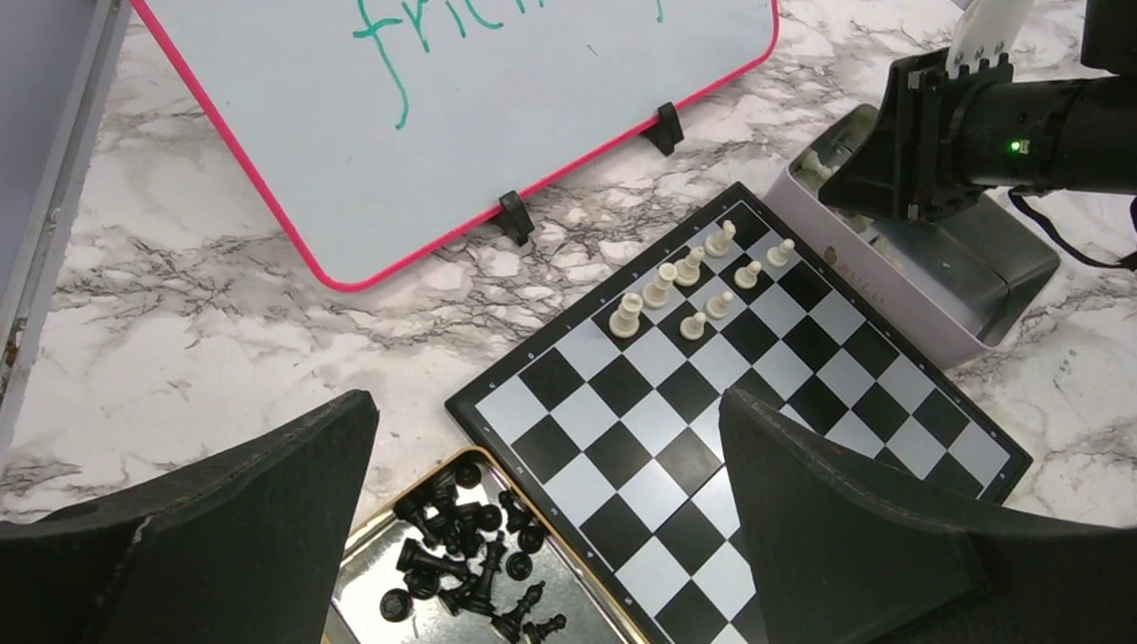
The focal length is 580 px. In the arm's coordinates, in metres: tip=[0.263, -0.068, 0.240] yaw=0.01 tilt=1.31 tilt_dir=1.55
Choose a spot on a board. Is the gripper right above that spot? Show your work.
Board: at (590, 409)
Spot straight below the gripper: (516, 514)
Error right in the image ≈ 0.045 m
Error up in the image ≈ 0.063 m
Image right, in the arm's axes = (cos(yaw), sin(yaw)) = (cos(0.01), sin(0.01)) = (1.000, 0.010)
Image up, in the arm's axes = (-sin(yaw), cos(yaw)) = (-0.010, 1.000)
Move = error right · image right + error up · image up = 0.045 · (1.000, 0.010) + 0.063 · (-0.010, 1.000) = (0.044, 0.063) m
New position = tip + move = (0.263, -0.068) + (0.044, 0.063) = (0.307, -0.005) m
Length of the move = √(0.044² + 0.063²) = 0.077 m
Lined up (within 0.02 m)? 0.077 ≥ 0.02, so no
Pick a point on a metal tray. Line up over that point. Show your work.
Metal tray: at (574, 597)
Spot straight below the gripper: (516, 514)
Error right in the image ≈ 0.036 m
Error up in the image ≈ -0.045 m
Image right, in the arm's axes = (cos(yaw), sin(yaw)) = (cos(0.01), sin(0.01)) = (1.000, 0.010)
Image up, in the arm's axes = (-sin(yaw), cos(yaw)) = (-0.010, 1.000)
Move = error right · image right + error up · image up = 0.036 · (1.000, 0.010) + (-0.045) · (-0.010, 1.000) = (0.036, -0.045) m
New position = tip + move = (0.263, -0.068) + (0.036, -0.045) = (0.299, -0.113) m
Length of the move = √(0.036² + (-0.045)²) = 0.058 m
Lined up to begin with (within 0.02 m)? 0.058 ≥ 0.02, so no
